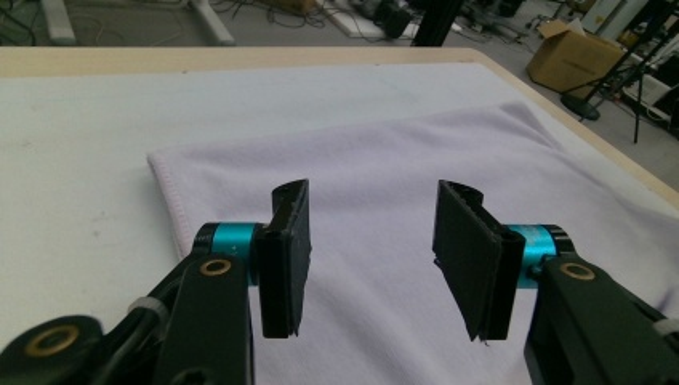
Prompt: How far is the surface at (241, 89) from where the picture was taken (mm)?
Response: About 277 mm.

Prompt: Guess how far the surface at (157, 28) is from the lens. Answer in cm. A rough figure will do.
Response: About 150 cm.

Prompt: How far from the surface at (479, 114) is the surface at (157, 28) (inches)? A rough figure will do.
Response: About 63 in.

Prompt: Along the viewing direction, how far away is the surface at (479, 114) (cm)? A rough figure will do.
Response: About 36 cm.

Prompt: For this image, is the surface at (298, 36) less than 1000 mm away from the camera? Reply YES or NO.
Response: NO.

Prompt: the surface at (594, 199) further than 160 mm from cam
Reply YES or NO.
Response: YES.

